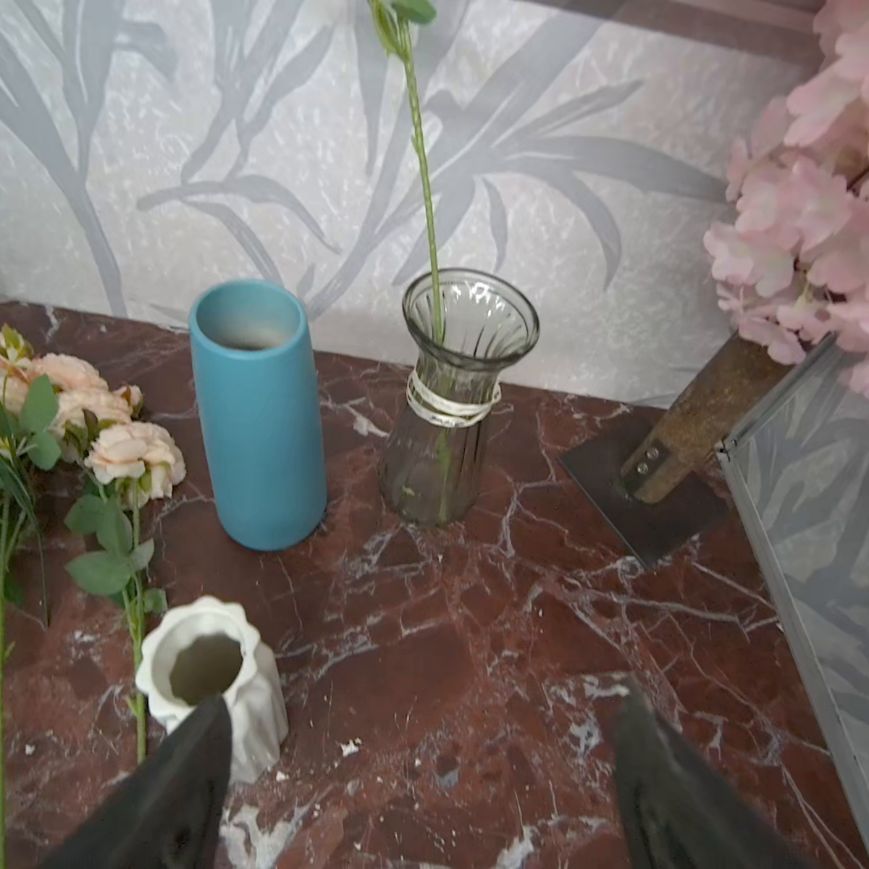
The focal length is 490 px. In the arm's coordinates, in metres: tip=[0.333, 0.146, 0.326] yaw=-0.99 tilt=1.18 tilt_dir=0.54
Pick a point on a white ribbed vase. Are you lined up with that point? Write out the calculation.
White ribbed vase: at (212, 676)
Spot straight below the gripper: (375, 842)
Gap right in the picture ≈ -0.097 m
Gap up in the picture ≈ 0.056 m
Picture right, in the arm's axes = (cos(yaw), sin(yaw)) = (cos(-0.99), sin(-0.99)) = (0.549, -0.836)
Picture up, in the arm's axes = (-sin(yaw), cos(yaw)) = (0.836, 0.549)
Move = gap right × picture right + gap up × picture up = -0.097 × (0.549, -0.836) + 0.056 × (0.836, 0.549) = (-0.006, 0.112) m
Goal = tip + move = (0.333, 0.146) + (-0.006, 0.112) = (0.327, 0.258) m
Distance to move = √((-0.006)² + 0.112²) = 0.112 m
Lined up (within 0.02 m)? 0.112 ≥ 0.02, so no
